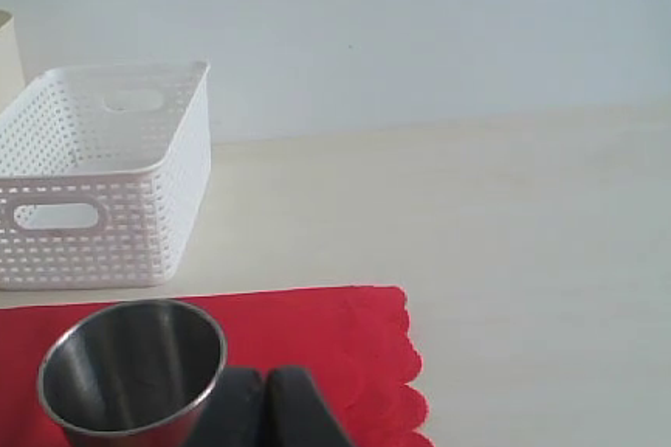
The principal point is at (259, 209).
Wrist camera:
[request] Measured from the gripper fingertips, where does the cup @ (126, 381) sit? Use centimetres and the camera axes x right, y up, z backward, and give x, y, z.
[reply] (-6.3, -4.6, -23.6)
